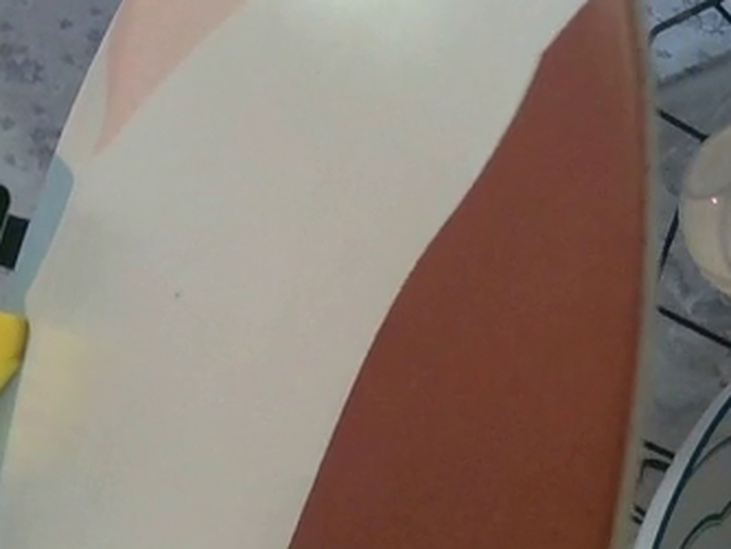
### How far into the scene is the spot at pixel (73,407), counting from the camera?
21.3 cm

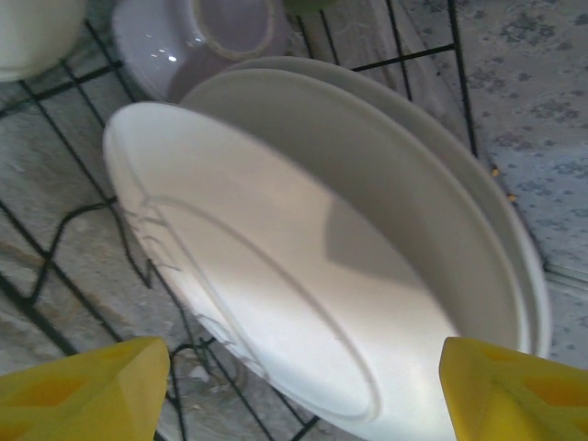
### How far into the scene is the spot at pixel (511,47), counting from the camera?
37.6 cm

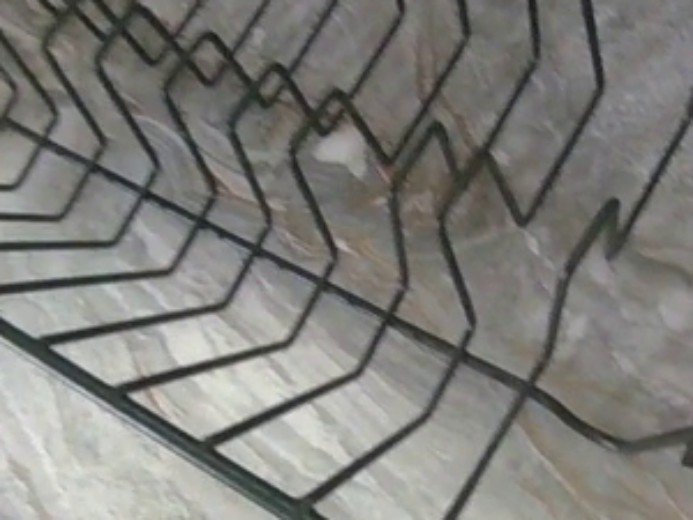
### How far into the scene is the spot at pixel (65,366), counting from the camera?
21.0 cm

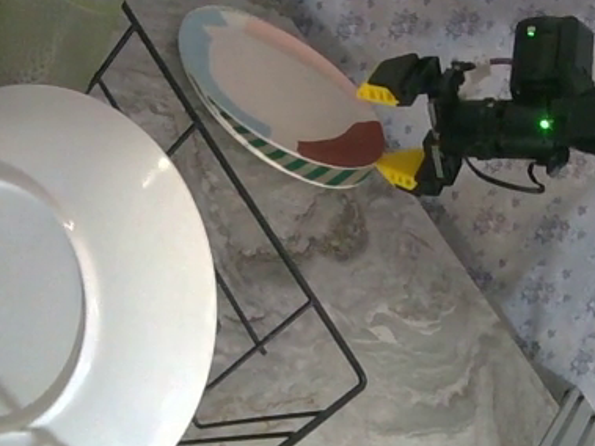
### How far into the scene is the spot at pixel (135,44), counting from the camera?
62.1 cm

